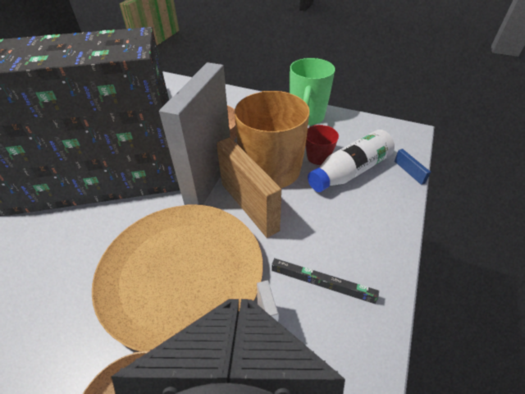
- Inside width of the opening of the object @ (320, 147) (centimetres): 4.7
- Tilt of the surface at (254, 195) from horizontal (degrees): 90
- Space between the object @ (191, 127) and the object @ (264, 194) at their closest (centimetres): 0.9
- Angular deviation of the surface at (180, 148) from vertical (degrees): 0
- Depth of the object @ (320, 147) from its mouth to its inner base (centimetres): 4.0
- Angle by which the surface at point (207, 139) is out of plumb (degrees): 0
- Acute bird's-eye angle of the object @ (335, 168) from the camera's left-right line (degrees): 37
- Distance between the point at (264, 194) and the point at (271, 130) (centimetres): 17.6
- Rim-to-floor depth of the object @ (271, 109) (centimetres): 9.2
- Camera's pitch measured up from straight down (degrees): 44
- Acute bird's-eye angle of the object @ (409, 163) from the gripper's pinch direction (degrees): 65
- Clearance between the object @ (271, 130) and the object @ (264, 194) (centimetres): 1.0
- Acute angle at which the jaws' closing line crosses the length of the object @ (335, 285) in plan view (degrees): 20
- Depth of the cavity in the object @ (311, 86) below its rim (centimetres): 8.5
